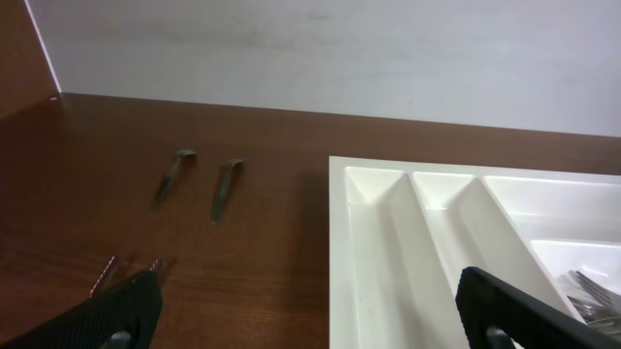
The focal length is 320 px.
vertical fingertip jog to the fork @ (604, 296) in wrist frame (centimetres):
down 15.2
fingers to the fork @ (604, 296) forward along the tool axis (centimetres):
13.7
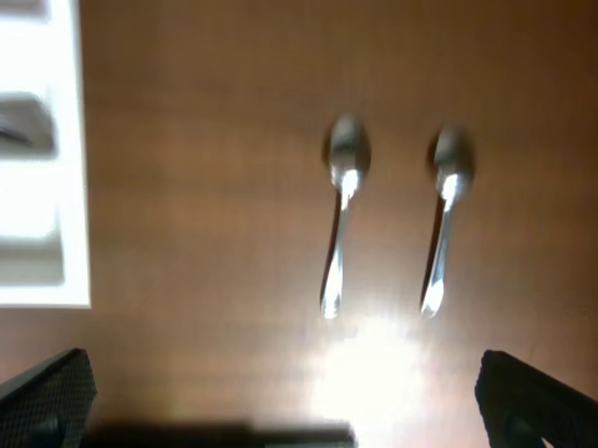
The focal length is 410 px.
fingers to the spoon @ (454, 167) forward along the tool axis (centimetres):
30.9
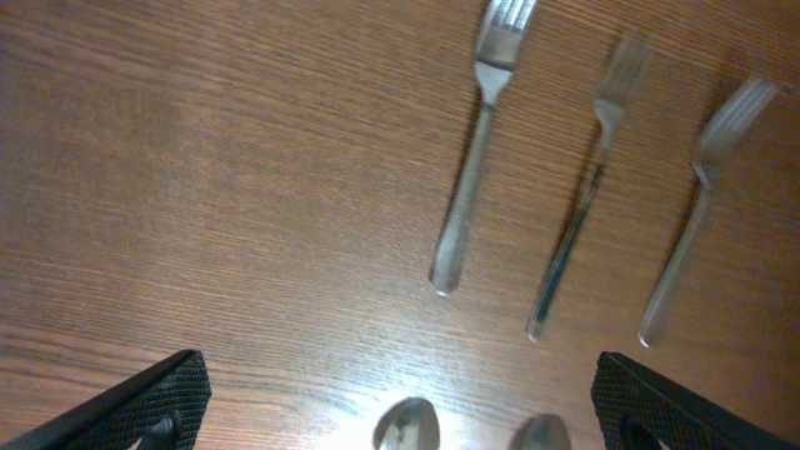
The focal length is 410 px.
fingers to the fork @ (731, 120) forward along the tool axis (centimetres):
20.2
